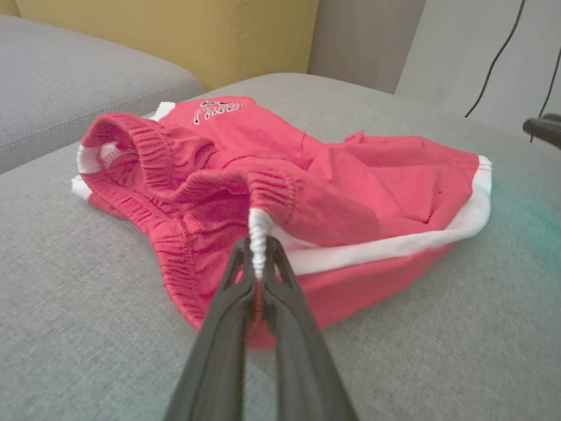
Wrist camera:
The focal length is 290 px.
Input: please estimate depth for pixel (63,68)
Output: Approximately 454 mm.
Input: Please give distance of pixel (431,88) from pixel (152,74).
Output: Approximately 817 mm.
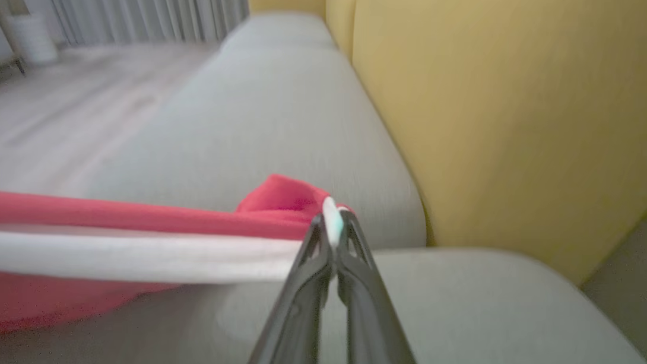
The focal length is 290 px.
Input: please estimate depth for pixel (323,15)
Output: Approximately 2252 mm.
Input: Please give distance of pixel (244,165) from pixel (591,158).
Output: Approximately 470 mm.
